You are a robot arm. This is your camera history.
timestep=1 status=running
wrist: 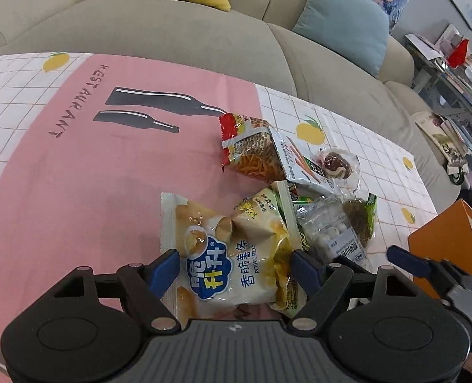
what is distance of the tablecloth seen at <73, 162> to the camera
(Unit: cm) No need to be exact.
Approximately 19cm.
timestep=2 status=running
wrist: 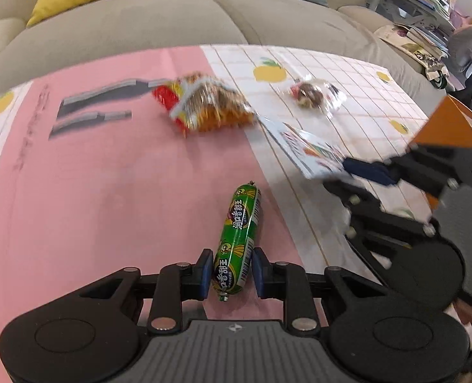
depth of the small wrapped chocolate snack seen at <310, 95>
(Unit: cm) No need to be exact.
About 28cm from the camera.
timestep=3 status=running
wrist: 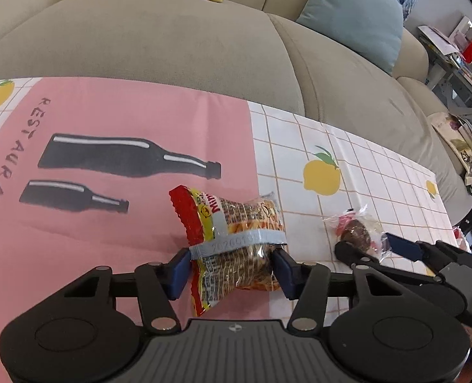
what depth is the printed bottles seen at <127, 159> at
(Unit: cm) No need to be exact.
Roughly 19cm from the viewpoint.
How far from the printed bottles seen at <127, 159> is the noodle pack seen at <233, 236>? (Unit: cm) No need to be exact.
I get 13cm.
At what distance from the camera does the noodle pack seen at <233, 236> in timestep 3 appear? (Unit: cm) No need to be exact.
Roughly 13cm from the viewpoint.
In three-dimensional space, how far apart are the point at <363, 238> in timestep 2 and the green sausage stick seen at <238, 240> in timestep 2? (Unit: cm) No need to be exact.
About 8cm apart.
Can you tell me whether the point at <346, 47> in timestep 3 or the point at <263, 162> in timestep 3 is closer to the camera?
Pretty sure it's the point at <263, 162> in timestep 3.
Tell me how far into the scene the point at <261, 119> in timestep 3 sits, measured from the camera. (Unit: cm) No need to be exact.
Its depth is about 29cm.
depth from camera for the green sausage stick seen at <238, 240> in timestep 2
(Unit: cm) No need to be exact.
About 14cm from the camera.
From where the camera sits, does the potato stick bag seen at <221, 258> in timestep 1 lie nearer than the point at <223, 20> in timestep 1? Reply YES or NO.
YES
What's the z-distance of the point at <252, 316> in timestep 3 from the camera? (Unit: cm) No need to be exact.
I'd say 16cm.
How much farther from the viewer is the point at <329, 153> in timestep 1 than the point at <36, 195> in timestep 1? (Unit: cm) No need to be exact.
The point at <329, 153> in timestep 1 is 13cm farther back.
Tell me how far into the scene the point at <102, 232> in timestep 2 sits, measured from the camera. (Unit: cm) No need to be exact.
Around 16cm.
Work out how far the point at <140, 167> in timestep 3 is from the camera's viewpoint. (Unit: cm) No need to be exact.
19cm.
